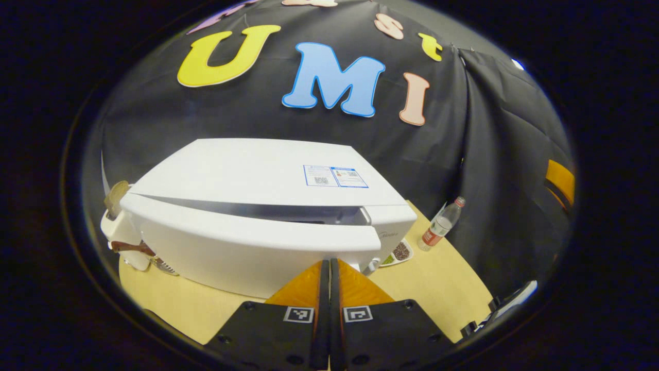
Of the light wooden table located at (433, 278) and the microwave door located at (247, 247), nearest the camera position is the microwave door.
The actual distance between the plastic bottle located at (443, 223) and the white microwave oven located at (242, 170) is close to 511 millimeters.
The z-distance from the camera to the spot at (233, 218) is 128 millimeters.
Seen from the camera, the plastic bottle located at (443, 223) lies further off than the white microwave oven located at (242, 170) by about 176 millimeters.
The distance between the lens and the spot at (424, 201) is 846 millimeters.
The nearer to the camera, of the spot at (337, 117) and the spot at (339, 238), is the spot at (339, 238).
